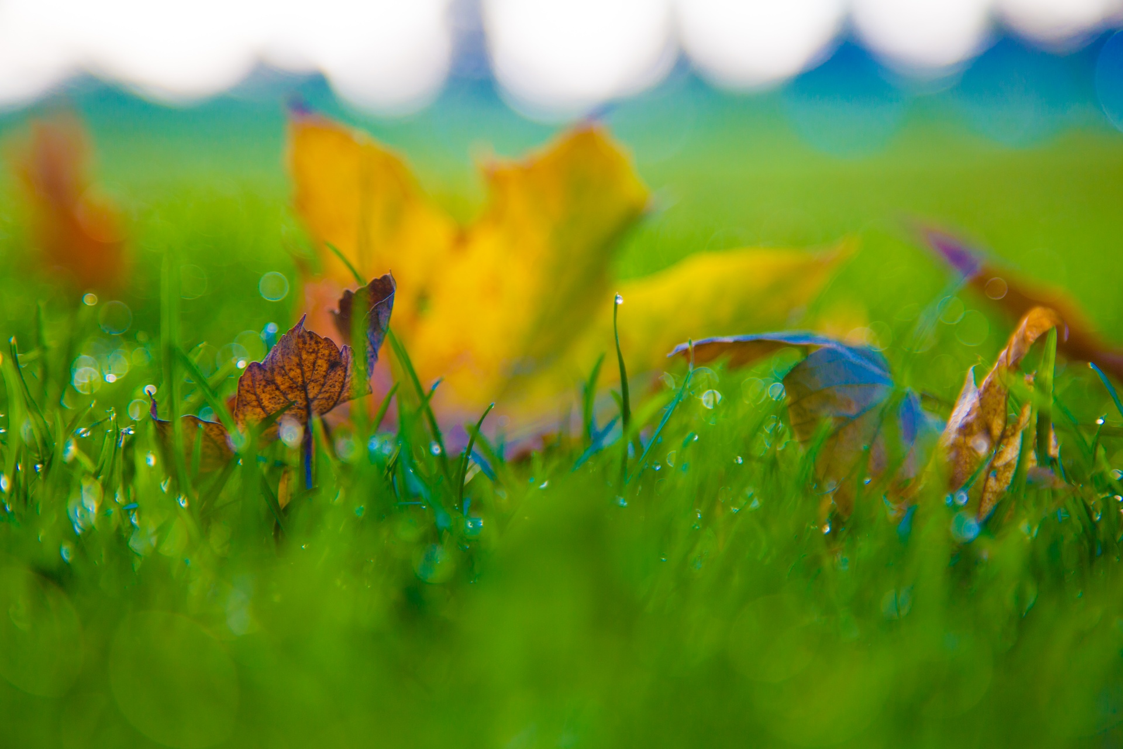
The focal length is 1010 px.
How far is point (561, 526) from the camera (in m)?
0.12
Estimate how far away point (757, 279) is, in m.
0.21
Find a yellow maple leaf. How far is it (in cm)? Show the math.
Position in the image: (523, 267)
Endpoints: (299, 213), (788, 321)
Apparent span = √((788 − 299)² + (321 − 213)²) = 501 px
Real span ≈ 10.0 cm
Depth = focal length × real span / apparent span = 1010 × 10.0 / 501 = 20.2 cm
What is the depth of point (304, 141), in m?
0.19
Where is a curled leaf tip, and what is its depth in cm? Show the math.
Position in the image: (989, 405)
Endpoints: (949, 488), (1039, 306)
Apparent span = √((1039 − 949)² + (488 − 306)²) = 203 px
Real span ≈ 3.7 cm
Depth = focal length × real span / apparent span = 1010 × 3.7 / 203 = 18.4 cm
